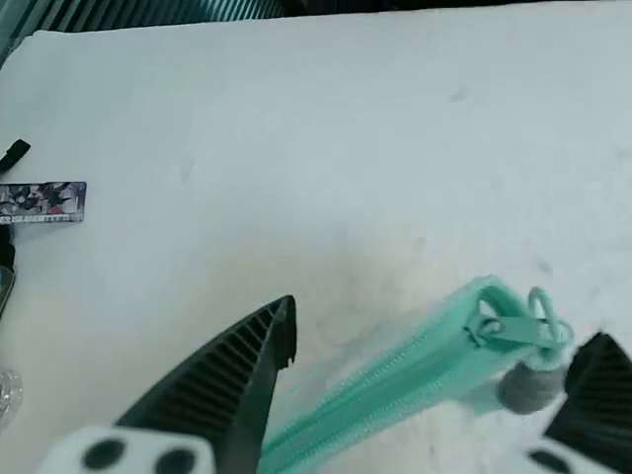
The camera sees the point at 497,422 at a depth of 12 inches.
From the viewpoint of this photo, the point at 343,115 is 17 inches away.
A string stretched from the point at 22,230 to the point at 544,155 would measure 21 inches.
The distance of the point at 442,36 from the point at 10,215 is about 19 inches.
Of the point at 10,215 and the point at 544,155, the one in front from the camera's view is the point at 544,155.
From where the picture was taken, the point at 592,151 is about 13 inches away.
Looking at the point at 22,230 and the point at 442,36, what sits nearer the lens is the point at 442,36.
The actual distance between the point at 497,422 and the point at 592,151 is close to 8 inches.
